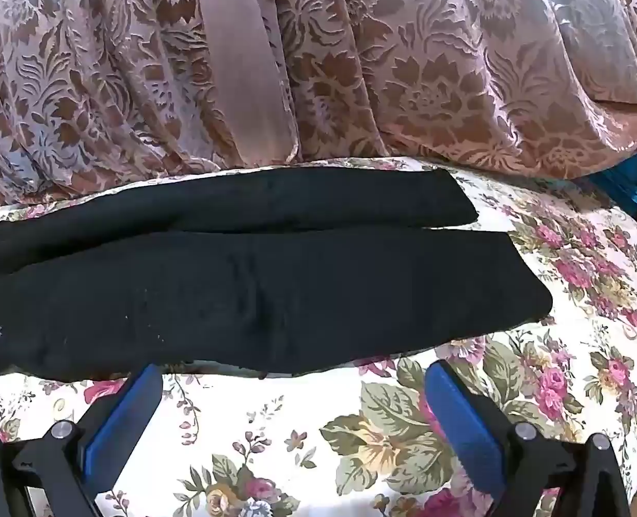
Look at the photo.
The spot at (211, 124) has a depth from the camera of 51 centimetres.
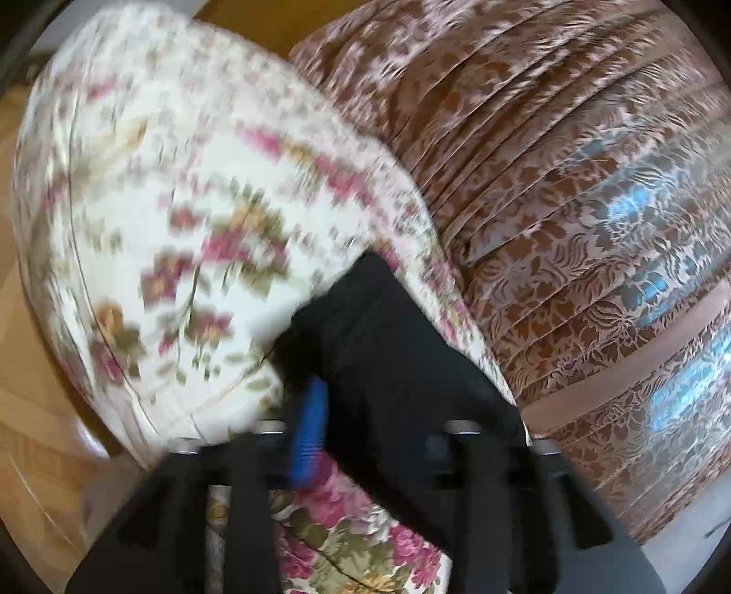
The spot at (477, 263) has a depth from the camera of 59 centimetres.
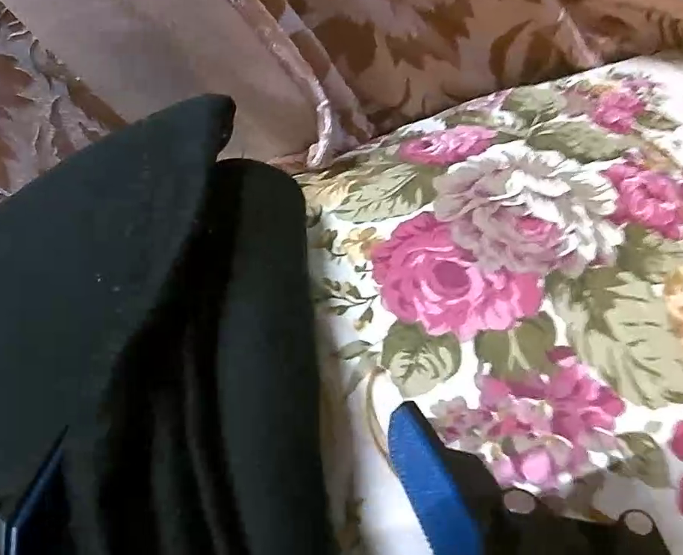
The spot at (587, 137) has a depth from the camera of 19 centimetres.
